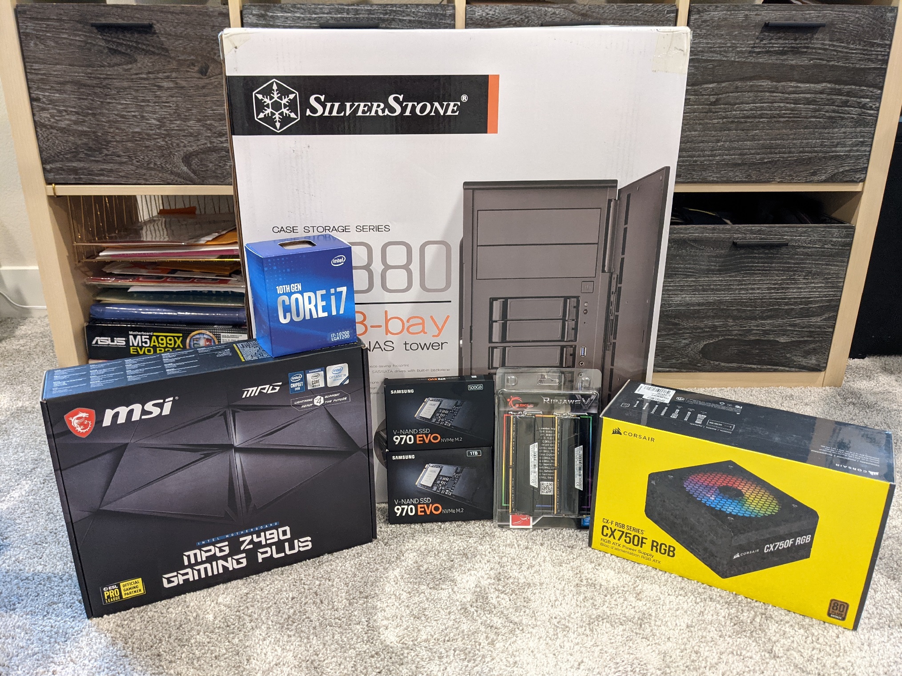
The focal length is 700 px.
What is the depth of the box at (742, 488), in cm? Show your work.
Edges: (597, 464), (883, 533)
Real size ~ 35.4 cm
Size in the image = sqrt((883 - 597)**2 + (533 - 464)**2) = 294 px
Distance from the camera = focal length * real size / size in the image = 700 * 35.4 / 294 = 84.3 cm
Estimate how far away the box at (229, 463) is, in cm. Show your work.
Edges: (58, 493), (369, 431)
Real size ~ 37.0 cm
Size in the image = sqrt((369 - 58)**2 + (493 - 431)**2) = 317 px
Distance from the camera = focal length * real size / size in the image = 700 * 37.0 / 317 = 81.7 cm
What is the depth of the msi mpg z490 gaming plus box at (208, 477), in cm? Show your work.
Edges: (58, 493), (368, 444)
Real size ~ 36.7 cm
Size in the image = sqrt((368 - 58)**2 + (493 - 444)**2) = 314 px
Distance from the camera = focal length * real size / size in the image = 700 * 36.7 / 314 = 81.8 cm
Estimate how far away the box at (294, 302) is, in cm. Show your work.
Edges: (300, 237), (300, 352)
Real size ~ 13.2 cm
Size in the image = 352 - 237 = 115 px
Distance from the camera = focal length * real size / size in the image = 700 * 13.2 / 115 = 80.3 cm
